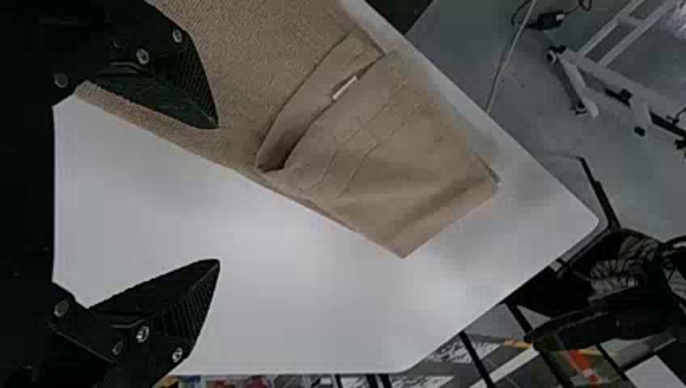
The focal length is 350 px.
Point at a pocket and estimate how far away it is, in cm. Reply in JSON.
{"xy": [382, 165], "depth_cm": 40.1}
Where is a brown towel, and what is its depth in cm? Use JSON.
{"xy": [363, 154], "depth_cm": 37.9}
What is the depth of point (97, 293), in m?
0.398
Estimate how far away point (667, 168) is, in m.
2.382
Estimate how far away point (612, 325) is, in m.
0.412
